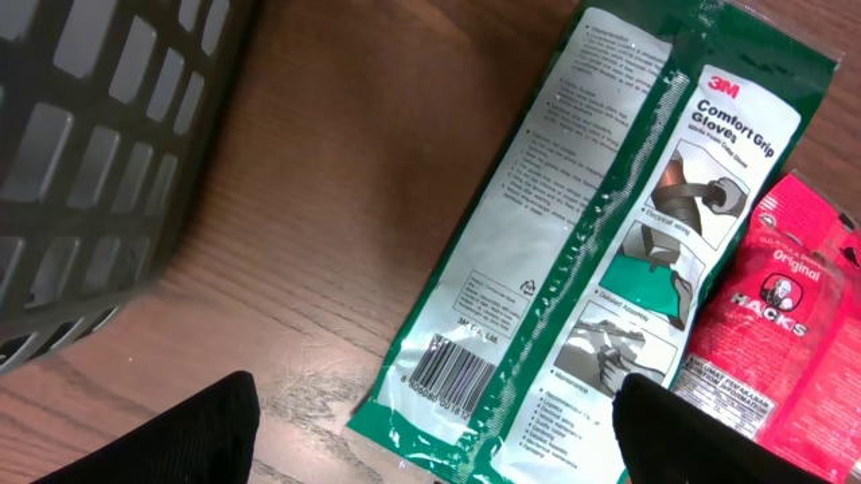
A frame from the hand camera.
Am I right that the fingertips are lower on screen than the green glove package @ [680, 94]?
Yes.

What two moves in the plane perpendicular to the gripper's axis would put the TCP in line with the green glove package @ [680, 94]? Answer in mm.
Right 129 millimeters and up 44 millimeters.

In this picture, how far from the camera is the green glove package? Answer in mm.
222 millimeters.

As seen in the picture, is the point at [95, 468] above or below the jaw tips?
Below.

